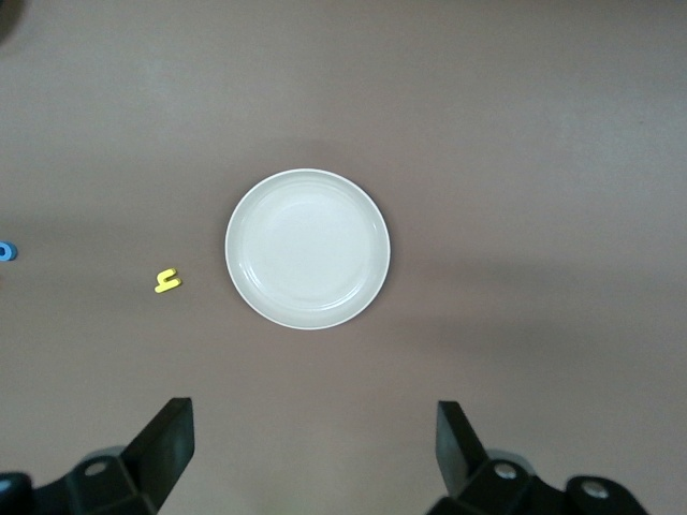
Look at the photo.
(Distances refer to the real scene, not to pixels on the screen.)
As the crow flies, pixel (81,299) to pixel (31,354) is 11cm.
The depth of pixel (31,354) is 57cm.
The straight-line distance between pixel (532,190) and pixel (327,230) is 25cm.
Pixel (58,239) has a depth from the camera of 53cm.
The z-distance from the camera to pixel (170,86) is 48cm.
